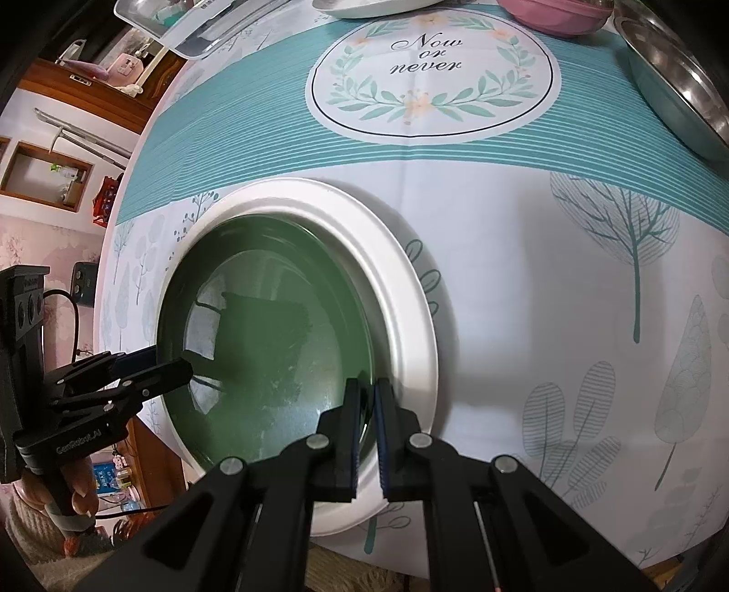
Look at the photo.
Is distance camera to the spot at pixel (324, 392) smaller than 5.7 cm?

No

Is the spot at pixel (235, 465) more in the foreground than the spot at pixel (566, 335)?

Yes

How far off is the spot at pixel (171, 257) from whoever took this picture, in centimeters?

21.5 cm

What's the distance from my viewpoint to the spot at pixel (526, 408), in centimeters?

11.0 cm

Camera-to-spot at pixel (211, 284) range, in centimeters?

17.2 cm

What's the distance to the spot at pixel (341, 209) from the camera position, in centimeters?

12.8 cm

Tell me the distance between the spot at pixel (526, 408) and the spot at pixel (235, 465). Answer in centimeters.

12.2 cm

